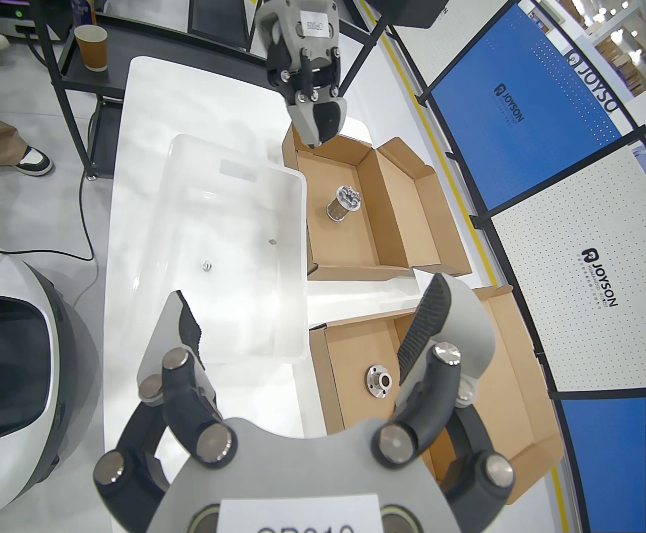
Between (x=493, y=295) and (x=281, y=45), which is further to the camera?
(x=493, y=295)

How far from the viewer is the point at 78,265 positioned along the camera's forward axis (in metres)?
0.899

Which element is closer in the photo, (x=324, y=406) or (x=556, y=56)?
(x=324, y=406)

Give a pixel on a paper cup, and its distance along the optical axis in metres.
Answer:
[90,45], 0.570 metres

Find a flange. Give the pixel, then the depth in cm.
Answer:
(379, 381), 42.0 cm

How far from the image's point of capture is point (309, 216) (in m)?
0.487

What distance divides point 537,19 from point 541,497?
359.0 cm

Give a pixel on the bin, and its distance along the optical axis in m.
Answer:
(226, 313), 0.359 m

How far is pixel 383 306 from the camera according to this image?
512 mm

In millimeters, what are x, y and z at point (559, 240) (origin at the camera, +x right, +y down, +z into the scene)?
(1818, -170, 1709)

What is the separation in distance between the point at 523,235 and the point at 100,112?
110.54 inches

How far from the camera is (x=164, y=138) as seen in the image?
40.5 centimetres

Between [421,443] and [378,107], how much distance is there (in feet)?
7.541

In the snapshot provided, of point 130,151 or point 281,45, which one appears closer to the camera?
point 281,45

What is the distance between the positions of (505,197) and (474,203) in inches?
9.74

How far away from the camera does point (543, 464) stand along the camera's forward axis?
0.379 m

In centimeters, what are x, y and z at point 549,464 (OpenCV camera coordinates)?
(40.5, 34.9, 37.8)

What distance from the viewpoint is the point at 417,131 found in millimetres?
2089

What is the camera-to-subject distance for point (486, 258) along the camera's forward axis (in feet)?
6.914

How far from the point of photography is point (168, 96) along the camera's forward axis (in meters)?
0.437
